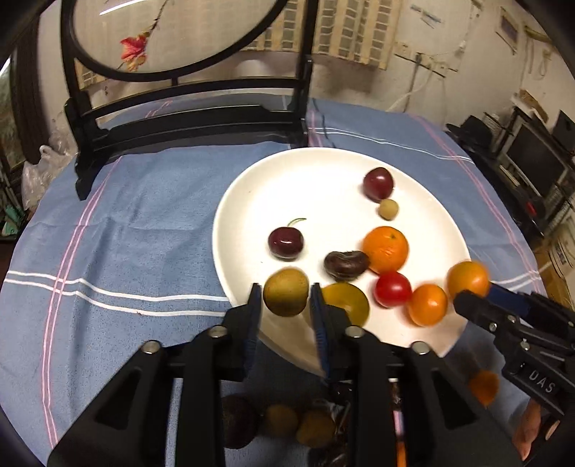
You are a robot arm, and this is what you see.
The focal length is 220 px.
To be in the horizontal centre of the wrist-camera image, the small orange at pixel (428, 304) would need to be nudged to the left.
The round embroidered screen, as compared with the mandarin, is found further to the left in the image.
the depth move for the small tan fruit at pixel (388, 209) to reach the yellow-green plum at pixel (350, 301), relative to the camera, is closer
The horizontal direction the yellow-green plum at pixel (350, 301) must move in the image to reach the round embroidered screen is left.
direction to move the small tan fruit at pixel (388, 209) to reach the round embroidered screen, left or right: left
